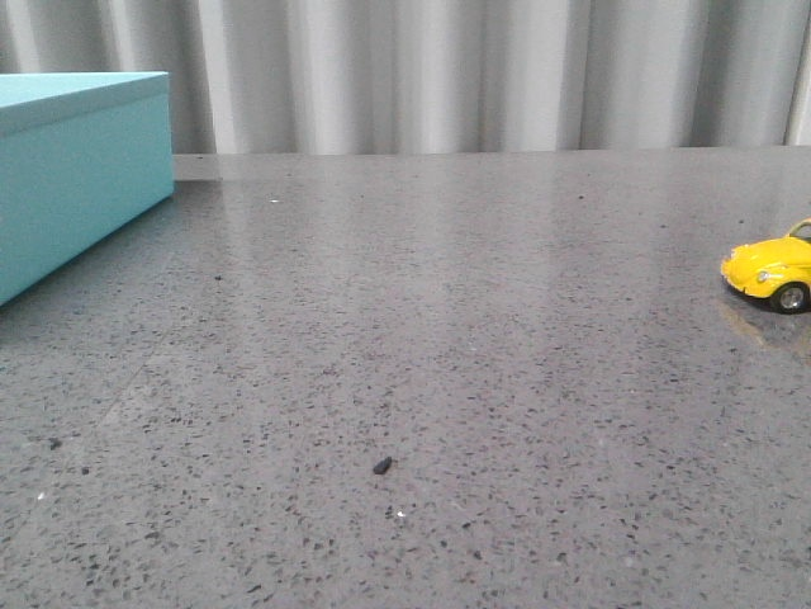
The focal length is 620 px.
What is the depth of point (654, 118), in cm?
71.3
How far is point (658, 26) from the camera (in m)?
0.69
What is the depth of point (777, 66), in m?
0.68
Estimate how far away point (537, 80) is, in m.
0.70
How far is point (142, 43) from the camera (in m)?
0.69
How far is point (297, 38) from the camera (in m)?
0.76
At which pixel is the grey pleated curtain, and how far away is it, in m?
(249, 76), 0.715 m
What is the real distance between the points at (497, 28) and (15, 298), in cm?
61.6
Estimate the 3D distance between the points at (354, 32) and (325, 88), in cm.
6.9
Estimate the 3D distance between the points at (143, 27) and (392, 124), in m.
0.30
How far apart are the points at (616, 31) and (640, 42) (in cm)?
3.8
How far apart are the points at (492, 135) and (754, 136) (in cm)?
30.0
